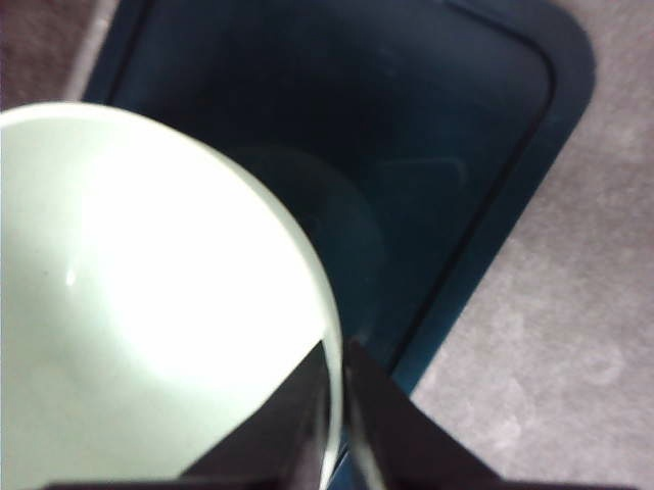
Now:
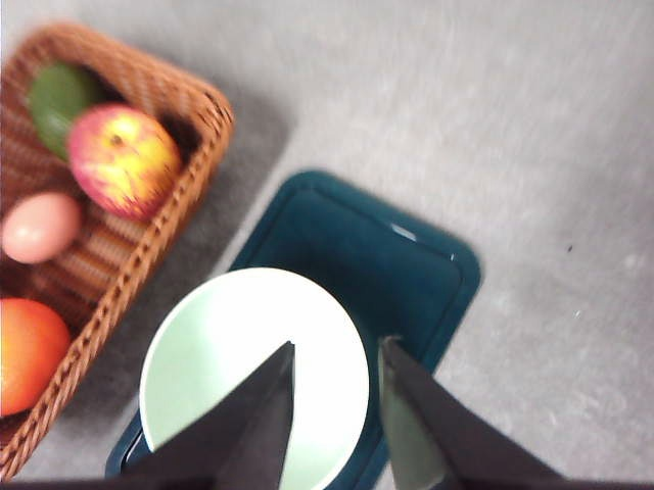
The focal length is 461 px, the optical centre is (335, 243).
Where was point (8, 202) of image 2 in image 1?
out of view
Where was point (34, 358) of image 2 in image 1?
out of view
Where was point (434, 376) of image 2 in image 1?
[481, 283]
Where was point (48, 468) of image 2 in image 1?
out of view
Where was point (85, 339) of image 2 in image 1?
out of view
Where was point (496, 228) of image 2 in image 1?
out of view
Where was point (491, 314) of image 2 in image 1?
[604, 163]
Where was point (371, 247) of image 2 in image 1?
[357, 31]
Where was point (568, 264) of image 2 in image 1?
out of view
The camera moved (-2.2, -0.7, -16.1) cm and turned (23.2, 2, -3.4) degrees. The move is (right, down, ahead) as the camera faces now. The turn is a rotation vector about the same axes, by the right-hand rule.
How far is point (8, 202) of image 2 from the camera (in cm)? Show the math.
Same point in image 1: out of view, so can't triangulate
Estimated depth ≈ 37.6 cm
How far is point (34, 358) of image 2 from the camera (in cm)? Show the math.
Same point in image 1: out of view, so can't triangulate
Estimated depth ≈ 29.3 cm
